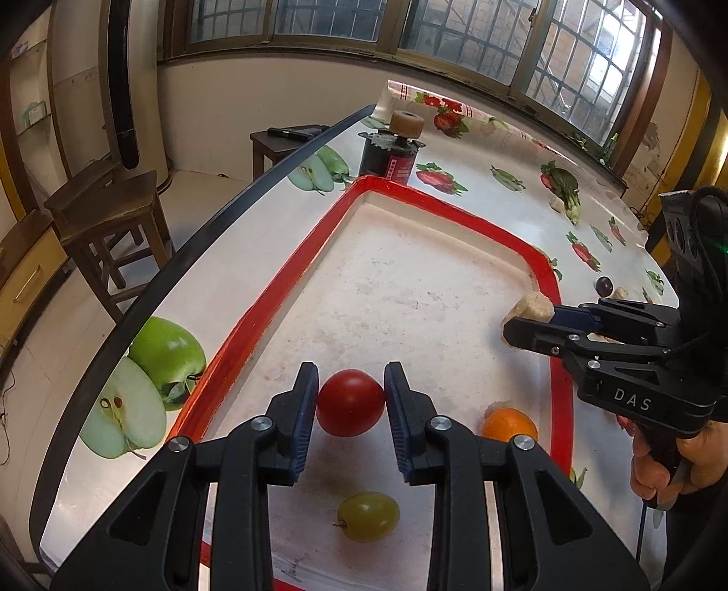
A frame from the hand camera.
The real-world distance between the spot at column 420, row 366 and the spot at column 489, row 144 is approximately 0.538 m.
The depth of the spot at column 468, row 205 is 0.317 m.
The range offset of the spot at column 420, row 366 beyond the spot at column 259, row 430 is 0.091 m.
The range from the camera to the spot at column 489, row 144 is 0.472 m.
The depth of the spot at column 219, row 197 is 1.471 m.
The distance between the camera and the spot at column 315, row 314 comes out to 0.178 m.
